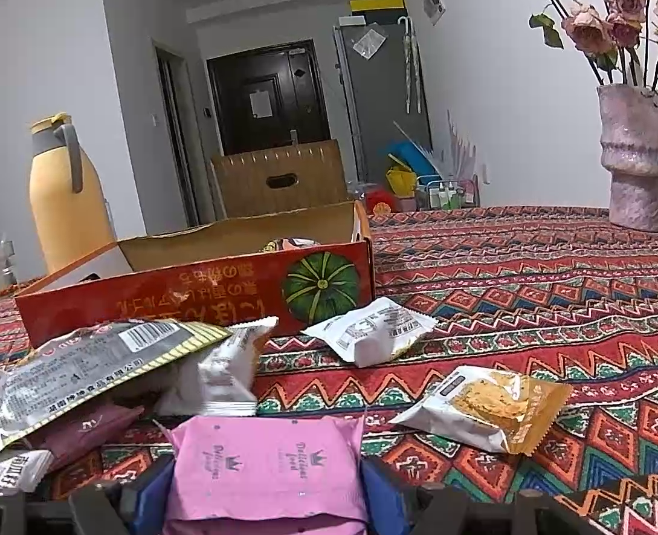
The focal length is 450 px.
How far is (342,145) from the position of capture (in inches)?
190.93

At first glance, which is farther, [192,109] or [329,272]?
[192,109]

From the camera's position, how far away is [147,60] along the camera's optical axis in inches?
122.36

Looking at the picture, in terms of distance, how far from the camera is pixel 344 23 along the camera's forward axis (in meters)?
2.892

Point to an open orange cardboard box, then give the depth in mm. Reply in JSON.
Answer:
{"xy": [196, 297], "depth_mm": 338}

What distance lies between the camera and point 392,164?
10.199 feet

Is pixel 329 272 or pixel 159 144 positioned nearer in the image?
pixel 329 272

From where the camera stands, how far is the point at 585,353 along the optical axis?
0.266m

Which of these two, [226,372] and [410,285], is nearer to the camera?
[226,372]

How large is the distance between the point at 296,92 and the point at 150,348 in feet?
15.993

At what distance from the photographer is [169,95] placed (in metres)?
3.601

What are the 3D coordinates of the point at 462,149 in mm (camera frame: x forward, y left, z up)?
(2285, -715, 647)

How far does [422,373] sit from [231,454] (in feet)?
0.560

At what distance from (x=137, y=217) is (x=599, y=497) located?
3046 mm

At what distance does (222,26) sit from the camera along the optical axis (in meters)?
4.393

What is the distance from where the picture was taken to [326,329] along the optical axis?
303 mm

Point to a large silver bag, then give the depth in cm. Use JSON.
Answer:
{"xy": [87, 375], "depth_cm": 23.0}

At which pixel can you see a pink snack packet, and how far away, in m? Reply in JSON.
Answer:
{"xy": [269, 483], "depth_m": 0.114}

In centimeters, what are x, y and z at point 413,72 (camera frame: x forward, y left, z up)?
(296.1, -62.3, 140.0)

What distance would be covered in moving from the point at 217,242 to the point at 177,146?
349.2cm
